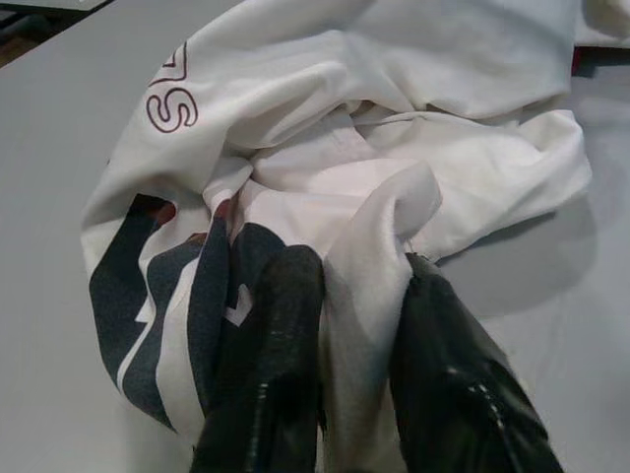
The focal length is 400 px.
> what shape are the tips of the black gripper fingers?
they're long and narrow with rounded ends.
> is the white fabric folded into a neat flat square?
no, it's bunched up and wrinkled.
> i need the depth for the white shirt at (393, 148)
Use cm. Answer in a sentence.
The white shirt at (393, 148) appears at a camera distance of 18.2 cm.
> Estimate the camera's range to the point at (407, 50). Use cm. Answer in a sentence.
Along the camera's viewing axis, the point at (407, 50) is 16.3 cm out.
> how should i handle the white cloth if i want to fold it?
lift it gently by its edges and spread it out flat to get rid of the wrinkles before folding.
